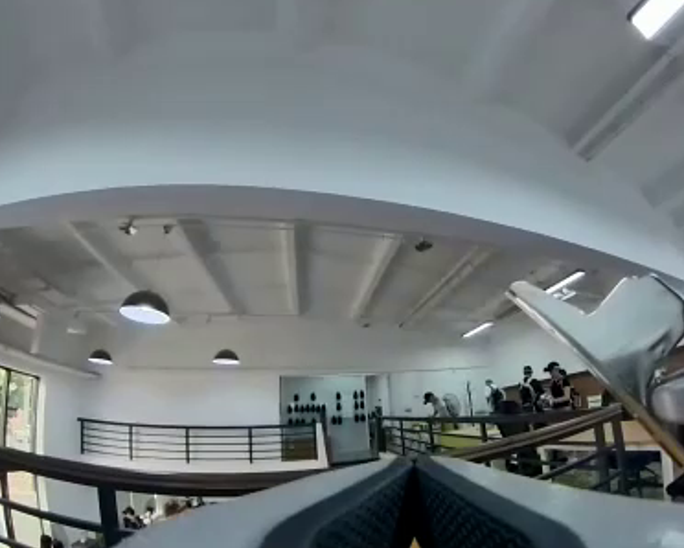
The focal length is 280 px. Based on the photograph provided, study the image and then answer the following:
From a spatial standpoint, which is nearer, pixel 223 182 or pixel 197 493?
pixel 197 493

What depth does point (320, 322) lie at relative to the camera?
21.916 feet

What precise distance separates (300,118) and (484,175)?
3.924 feet

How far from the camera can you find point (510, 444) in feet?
3.00

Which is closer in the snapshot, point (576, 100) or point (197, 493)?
point (197, 493)

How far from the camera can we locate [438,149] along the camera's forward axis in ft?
5.58

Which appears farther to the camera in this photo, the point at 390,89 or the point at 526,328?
the point at 526,328

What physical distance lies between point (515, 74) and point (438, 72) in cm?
69.5

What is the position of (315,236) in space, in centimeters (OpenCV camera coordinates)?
(-40.9, -57.6, 438.1)

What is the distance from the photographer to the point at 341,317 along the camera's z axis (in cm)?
677.8

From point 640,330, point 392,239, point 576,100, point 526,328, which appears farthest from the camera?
point 526,328

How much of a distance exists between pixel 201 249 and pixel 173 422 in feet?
13.82

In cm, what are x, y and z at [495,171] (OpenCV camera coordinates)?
(101.7, -75.0, 171.5)

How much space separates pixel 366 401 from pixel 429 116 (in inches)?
243.67

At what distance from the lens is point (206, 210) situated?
145.4 cm

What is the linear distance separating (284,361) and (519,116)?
239.34 inches

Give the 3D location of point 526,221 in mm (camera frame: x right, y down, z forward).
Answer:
(1147, -379, 1526)

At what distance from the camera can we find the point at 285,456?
5718 mm

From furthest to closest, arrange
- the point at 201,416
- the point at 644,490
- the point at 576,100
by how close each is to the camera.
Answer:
1. the point at 201,416
2. the point at 576,100
3. the point at 644,490

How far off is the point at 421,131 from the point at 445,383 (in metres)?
5.23

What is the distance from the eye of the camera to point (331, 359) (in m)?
6.28

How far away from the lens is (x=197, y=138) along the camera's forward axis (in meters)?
1.46

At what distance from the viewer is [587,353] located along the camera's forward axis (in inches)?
5.24
